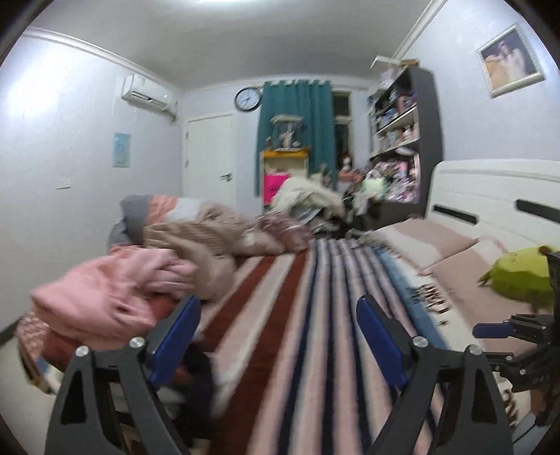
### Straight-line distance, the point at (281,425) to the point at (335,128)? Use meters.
3.4

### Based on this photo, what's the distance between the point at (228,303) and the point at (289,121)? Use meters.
2.7

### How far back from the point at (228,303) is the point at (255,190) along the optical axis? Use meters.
2.6

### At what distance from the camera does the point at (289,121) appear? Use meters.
2.8

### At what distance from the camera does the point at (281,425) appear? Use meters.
0.3

